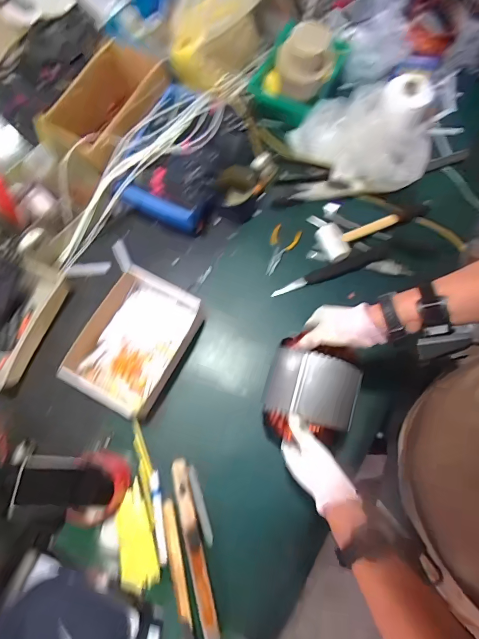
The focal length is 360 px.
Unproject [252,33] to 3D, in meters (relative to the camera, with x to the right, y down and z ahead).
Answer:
(0.036, -0.810, 1.018)

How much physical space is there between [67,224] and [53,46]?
2.360ft

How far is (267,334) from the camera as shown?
82.0 centimetres

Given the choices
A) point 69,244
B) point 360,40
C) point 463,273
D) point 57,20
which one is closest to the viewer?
point 463,273

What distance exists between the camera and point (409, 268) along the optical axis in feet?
2.609

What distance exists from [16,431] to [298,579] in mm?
637

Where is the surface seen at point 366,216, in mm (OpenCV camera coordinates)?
(302, -243, 851)

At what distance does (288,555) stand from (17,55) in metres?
1.403

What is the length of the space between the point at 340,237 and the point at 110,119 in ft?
2.082

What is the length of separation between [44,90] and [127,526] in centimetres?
111.5

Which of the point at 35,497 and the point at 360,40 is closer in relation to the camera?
the point at 35,497

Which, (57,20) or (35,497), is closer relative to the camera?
(35,497)

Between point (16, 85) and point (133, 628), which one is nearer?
point (133, 628)

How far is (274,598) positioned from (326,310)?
1.861ft

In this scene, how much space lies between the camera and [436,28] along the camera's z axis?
44.67 inches

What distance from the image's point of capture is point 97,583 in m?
0.598

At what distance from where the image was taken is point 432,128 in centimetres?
93.6

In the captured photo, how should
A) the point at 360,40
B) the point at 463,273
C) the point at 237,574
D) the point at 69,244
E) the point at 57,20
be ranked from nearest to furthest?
the point at 463,273, the point at 237,574, the point at 69,244, the point at 360,40, the point at 57,20

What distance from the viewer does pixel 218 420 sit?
0.813m

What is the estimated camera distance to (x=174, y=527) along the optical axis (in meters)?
0.639

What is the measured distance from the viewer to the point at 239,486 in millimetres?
784

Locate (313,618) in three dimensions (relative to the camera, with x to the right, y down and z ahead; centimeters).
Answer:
(26.7, 107.2, 128.7)

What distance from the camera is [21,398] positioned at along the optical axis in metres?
0.739
